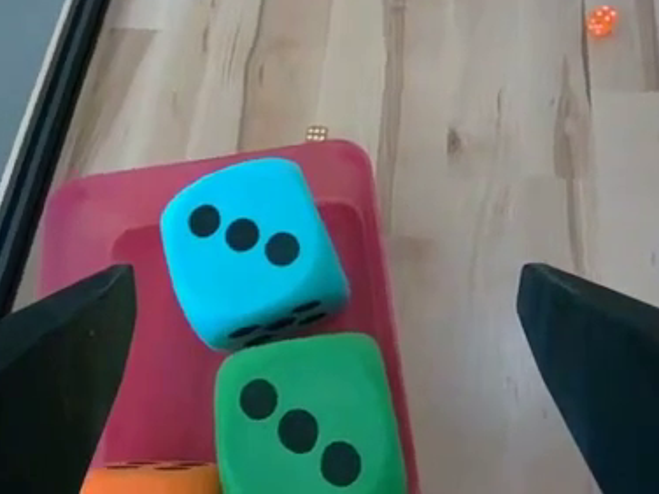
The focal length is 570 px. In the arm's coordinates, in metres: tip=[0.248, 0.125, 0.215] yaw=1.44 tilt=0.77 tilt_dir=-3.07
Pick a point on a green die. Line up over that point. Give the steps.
Green die: pixel (305, 414)
Going straight down, the gripper lands at: (370, 363)
Offset right in the image ≈ -0.029 m
Offset up in the image ≈ -0.021 m
Image right, in the arm's axes = (cos(yaw), sin(yaw)) = (cos(1.44), sin(1.44)) = (0.130, 0.991)
Image up, in the arm's axes = (-sin(yaw), cos(yaw)) = (-0.991, 0.130)
Move = offset right × image right + offset up × image up = -0.029 × (0.130, 0.991) + (-0.021) × (-0.991, 0.130) = (0.017, -0.031) m
Goal = tip + move = (0.248, 0.125) + (0.017, -0.031) = (0.265, 0.094) m
Length of the move = √(0.017² + (-0.031)²) = 0.035 m
Lined up to begin with (within 0.02 m)? 0.035 ≥ 0.02, so no
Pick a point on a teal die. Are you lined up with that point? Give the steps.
Teal die: pixel (251, 249)
Going straight down, the gripper lands at: (370, 363)
Offset right in the image ≈ -0.053 m
Offset up in the image ≈ 0.053 m
Image right, in the arm's axes = (cos(yaw), sin(yaw)) = (cos(1.44), sin(1.44)) = (0.130, 0.991)
Image up, in the arm's axes = (-sin(yaw), cos(yaw)) = (-0.991, 0.130)
Move = offset right × image right + offset up × image up = -0.053 × (0.130, 0.991) + 0.053 × (-0.991, 0.130) = (-0.059, -0.046) m
Goal = tip + move = (0.248, 0.125) + (-0.059, -0.046) = (0.189, 0.079) m
Length of the move = √((-0.059)² + (-0.046)²) = 0.075 m
Lined up (within 0.02 m)? 0.075 ≥ 0.02, so no
